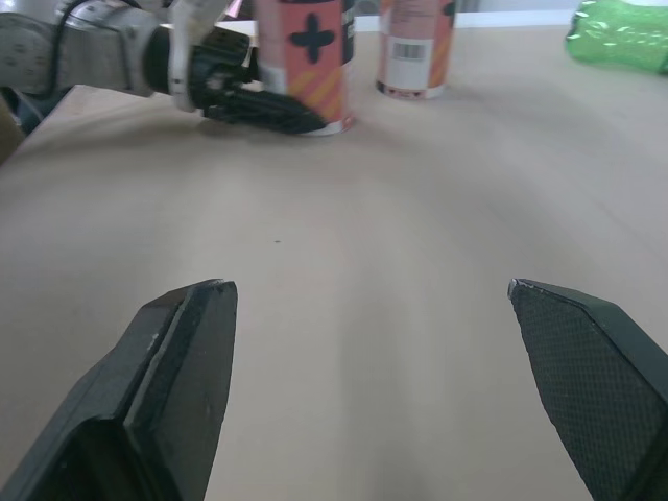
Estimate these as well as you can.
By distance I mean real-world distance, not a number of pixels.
- Could you work out the distance between point (326,290) and point (642,340)?
- About 14.1cm
- I want to know how far point (463,189) is from the camera.
- About 26.3cm
- Distance from camera: which is greater, point (359,206) or point (326,290)?
- Point (359,206)
- is point (318,290) further away than 40cm from cam
- No
- What is the depth value of point (590,336)?
- About 7.1cm
- Along the viewing direction, how far away is point (642,340)?
- About 6.7cm
- Judging from the image, how far is point (303,123) from point (359,206)?
- About 10.3cm
